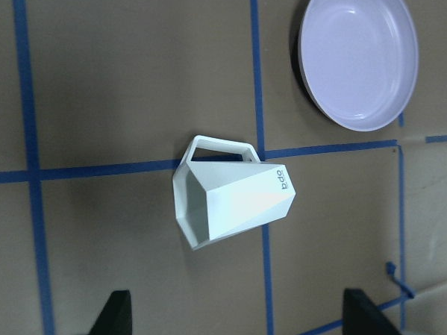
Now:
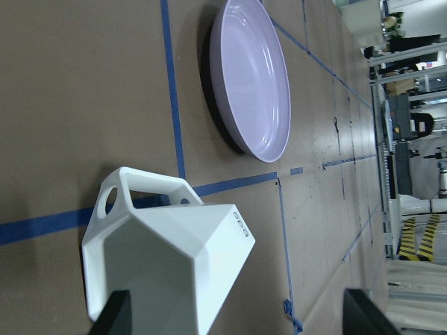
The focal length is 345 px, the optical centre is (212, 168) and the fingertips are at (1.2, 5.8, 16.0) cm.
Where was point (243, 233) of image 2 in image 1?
[280, 186]
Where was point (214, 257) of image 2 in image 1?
[231, 194]
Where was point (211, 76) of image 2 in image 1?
[298, 59]
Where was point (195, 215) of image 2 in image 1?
[233, 168]
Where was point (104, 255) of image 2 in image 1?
[186, 186]
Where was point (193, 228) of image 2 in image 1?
[224, 175]
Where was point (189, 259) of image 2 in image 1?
[205, 191]
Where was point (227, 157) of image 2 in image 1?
[319, 125]
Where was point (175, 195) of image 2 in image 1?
[245, 155]
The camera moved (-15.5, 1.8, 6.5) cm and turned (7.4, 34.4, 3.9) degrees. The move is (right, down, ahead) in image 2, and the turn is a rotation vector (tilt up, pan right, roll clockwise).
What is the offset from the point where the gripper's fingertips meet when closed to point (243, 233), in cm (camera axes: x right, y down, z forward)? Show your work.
Match in image 1: (280, 186)
Lens distortion: small
Corrected for the turn = (280, 186) rotated by (-7.4, -34.4, -3.9) degrees = (66, 238)
Shift in x = 66 − 243 = -177 px
Pixels from centre = 66 − 212 = -146 px
Depth = (focal length × move right − pixels from centre × move ahead) / shift = (345 × (-15.5) − (-146) × 6.5) / (-177) = (-5347.5 − (-949)) / (-177) = -4398.5 / (-177) = 24.9 cm
Right of the camera = (x − centre x) × depth / focal length = (243 − 212) × 24.9 / 345 = 2.2 cm
Down from the camera = (y − centre y) × depth / focal length = (233 − 168) × 24.9 / 345 = 4.7 cm
From the fingertips = (right, down, depth) − fingertips = (2.2, 4.7, 24.9) − (1.2, 5.8, 16.0) = (1.0, -1.1, 8.9) cm
Between the fingers? no
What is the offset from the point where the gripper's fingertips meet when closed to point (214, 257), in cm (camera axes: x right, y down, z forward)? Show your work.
Match in image 1: (231, 194)
Lens distortion: small
Corrected for the turn = (231, 194) rotated by (-7.4, -34.4, -3.9) degrees = (5, 256)
Shift in x = 5 − 214 = -209 px
Pixels from centre = 5 − 212 = -207 px
Depth = (focal length × move right − pixels from centre × move ahead) / shift = (345 × (-15.5) − (-207) × 6.5) / (-209) = (-5347.5 − (-1345.5)) / (-209) = -4002 / (-209) = 19.1 cm
Right of the camera = (x − centre x) × depth / focal length = (214 − 212) × 19.1 / 345 = 0.1 cm
Down from the camera = (y − centre y) × depth / focal length = (257 − 168) × 19.1 / 345 = 4.9 cm
From the fingertips = (right, down, depth) − fingertips = (0.1, 4.9, 19.1) − (1.2, 5.8, 16.0) = (-1.1, -0.9, 3.1) cm
Between the fingers? no
